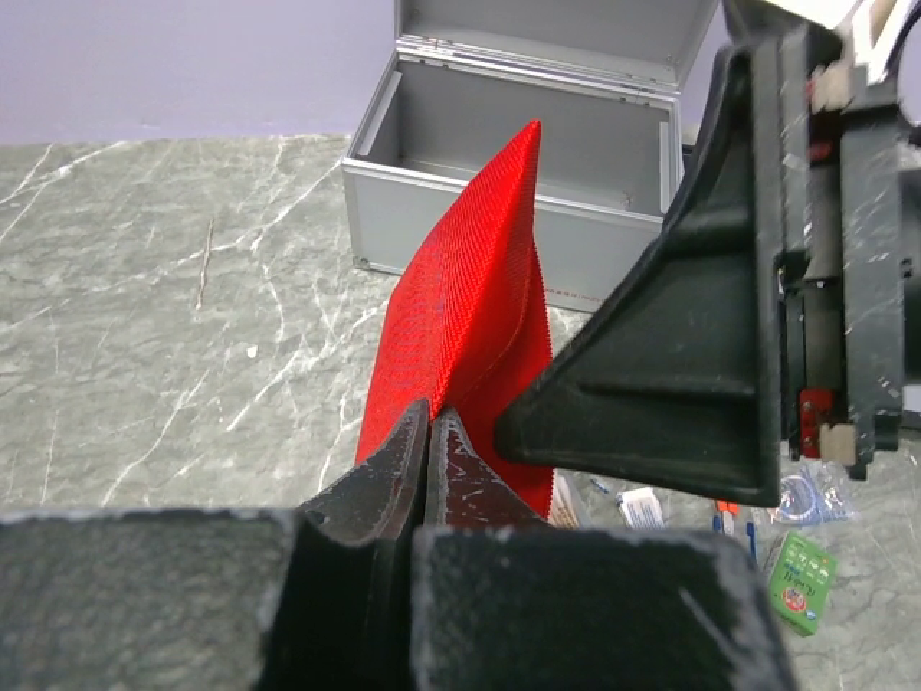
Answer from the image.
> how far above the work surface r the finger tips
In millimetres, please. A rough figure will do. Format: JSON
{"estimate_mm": 260}
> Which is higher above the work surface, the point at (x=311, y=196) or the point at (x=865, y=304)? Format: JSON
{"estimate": "point at (x=865, y=304)"}
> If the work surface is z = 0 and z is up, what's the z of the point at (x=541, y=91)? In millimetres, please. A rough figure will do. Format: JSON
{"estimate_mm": 103}
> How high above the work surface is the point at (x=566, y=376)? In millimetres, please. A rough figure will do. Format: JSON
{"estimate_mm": 261}
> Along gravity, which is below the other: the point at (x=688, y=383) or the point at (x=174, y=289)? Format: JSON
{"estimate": "point at (x=174, y=289)"}
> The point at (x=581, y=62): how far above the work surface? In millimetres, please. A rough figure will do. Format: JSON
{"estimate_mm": 119}
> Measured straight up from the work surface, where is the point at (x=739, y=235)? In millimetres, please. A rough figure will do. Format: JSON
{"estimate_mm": 306}
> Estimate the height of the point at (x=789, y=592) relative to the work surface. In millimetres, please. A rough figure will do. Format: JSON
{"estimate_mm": 17}
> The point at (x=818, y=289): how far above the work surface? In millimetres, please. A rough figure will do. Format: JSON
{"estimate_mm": 288}
